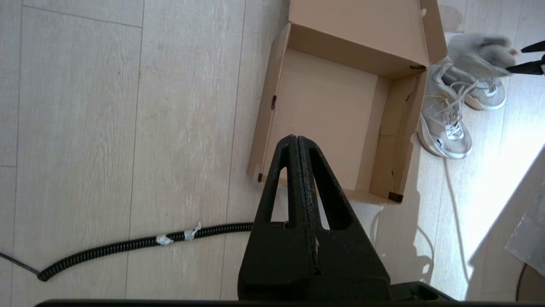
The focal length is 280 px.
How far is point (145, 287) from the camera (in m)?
0.603
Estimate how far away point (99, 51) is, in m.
0.542
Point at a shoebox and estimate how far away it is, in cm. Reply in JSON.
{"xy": [356, 48], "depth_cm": 57.9}
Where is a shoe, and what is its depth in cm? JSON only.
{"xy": [443, 134], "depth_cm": 71.5}
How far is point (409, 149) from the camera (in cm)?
60.3
